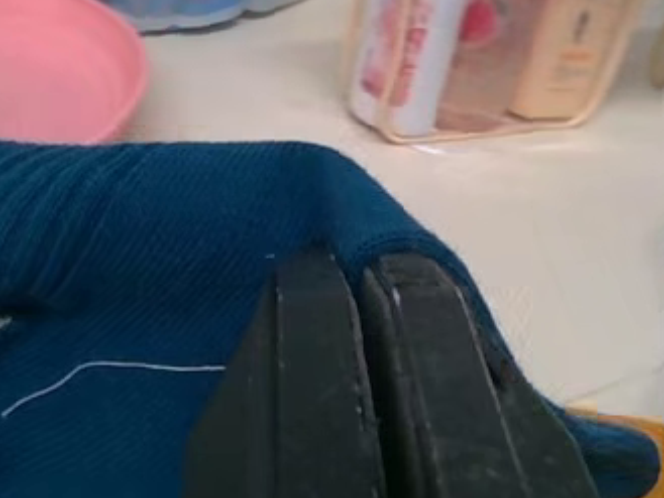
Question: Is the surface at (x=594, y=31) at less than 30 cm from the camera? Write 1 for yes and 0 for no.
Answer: 0

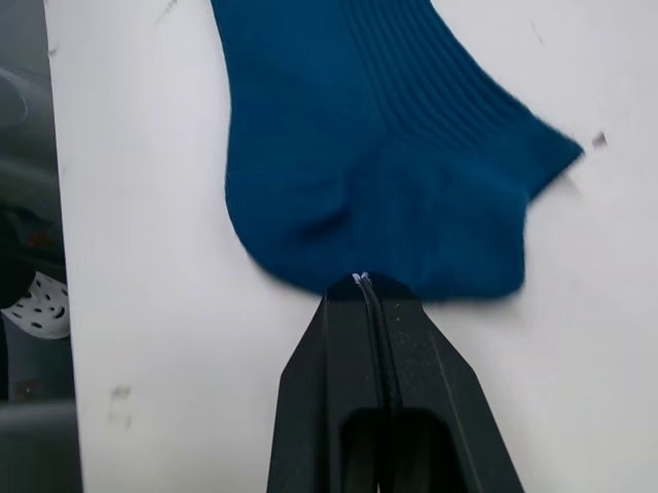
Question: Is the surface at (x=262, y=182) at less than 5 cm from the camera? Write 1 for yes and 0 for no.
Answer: 0

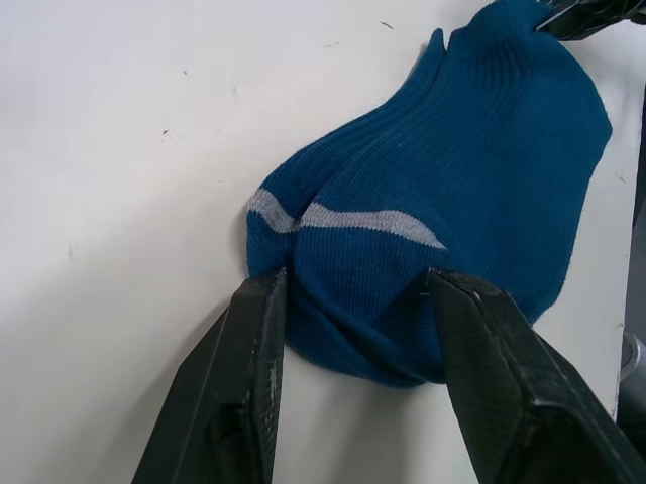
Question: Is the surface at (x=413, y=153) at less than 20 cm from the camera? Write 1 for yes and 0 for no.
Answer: 1

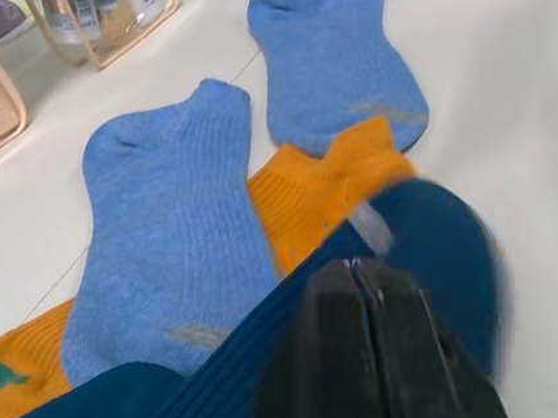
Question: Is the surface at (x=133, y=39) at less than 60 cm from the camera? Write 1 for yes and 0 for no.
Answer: 1

